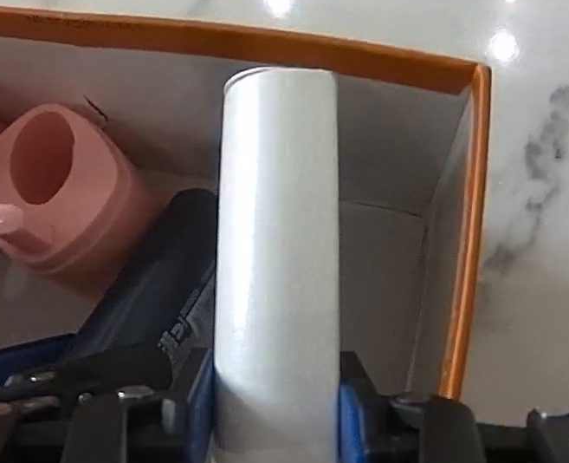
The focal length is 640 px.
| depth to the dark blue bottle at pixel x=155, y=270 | 8in |
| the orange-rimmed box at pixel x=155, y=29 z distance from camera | 7in |
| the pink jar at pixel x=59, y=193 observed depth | 8in |
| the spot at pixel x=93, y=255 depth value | 8in |
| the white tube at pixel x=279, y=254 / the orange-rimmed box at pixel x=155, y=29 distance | 3in |
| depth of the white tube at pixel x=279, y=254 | 5in |
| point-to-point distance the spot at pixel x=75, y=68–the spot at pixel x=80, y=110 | 1in |
